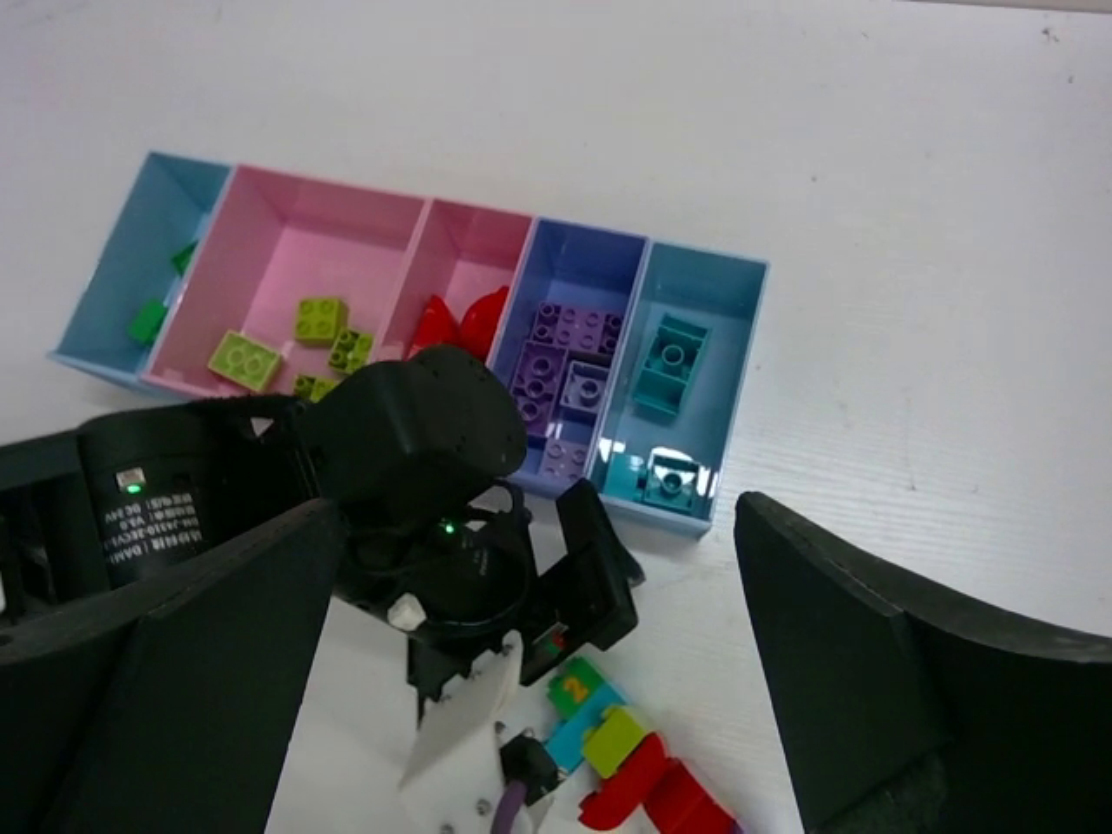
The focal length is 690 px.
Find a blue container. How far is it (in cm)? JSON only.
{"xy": [657, 456], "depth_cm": 43.4}
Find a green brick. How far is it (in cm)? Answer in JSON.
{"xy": [240, 360], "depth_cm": 49.0}
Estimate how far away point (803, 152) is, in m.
0.51
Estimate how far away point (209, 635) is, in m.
0.09
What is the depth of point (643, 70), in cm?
54.5
